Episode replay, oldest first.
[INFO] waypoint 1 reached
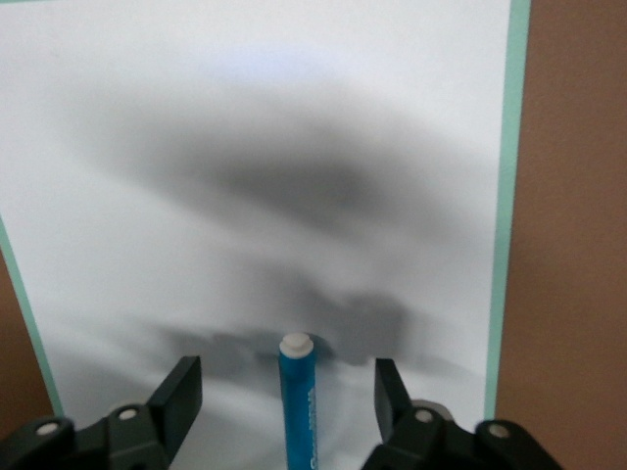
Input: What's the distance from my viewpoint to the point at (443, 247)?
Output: 16 centimetres
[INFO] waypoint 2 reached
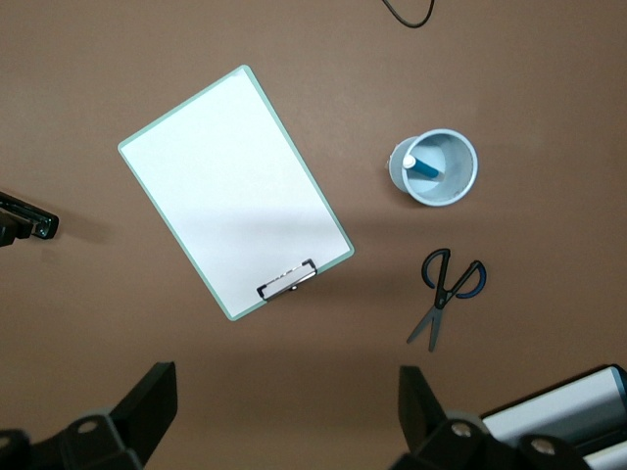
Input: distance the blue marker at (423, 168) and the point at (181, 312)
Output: 41 centimetres
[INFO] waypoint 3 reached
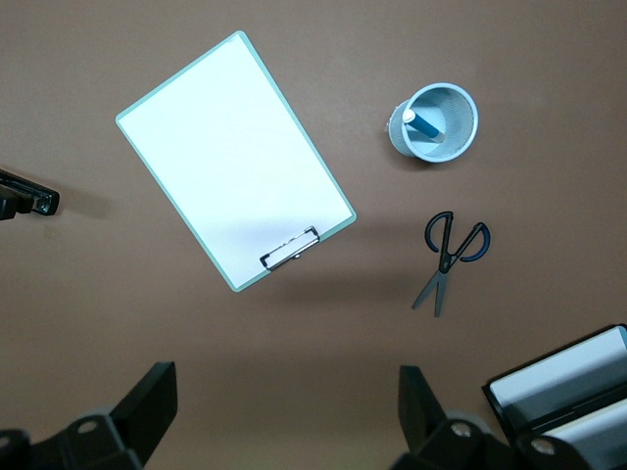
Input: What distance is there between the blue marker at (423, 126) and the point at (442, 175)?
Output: 11 centimetres
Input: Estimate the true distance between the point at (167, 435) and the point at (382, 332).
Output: 40 centimetres
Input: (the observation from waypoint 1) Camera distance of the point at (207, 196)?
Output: 16 centimetres
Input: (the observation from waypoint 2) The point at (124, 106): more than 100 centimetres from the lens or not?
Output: No
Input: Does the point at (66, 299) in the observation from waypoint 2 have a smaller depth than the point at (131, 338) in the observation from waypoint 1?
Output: No
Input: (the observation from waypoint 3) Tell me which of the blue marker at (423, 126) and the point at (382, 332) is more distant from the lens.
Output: The point at (382, 332)
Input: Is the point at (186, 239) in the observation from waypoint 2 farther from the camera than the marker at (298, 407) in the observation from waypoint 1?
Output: Yes
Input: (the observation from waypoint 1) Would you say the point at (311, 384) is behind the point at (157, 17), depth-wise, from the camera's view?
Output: Yes
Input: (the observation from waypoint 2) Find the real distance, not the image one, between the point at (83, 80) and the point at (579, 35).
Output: 68 centimetres
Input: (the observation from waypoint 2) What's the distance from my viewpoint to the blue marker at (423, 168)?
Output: 46 centimetres
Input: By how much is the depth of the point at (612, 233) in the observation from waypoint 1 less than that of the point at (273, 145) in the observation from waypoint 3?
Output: 38 centimetres
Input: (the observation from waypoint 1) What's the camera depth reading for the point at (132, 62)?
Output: 14 centimetres
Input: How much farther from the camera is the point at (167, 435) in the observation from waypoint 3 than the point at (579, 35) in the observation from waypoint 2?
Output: 13 centimetres
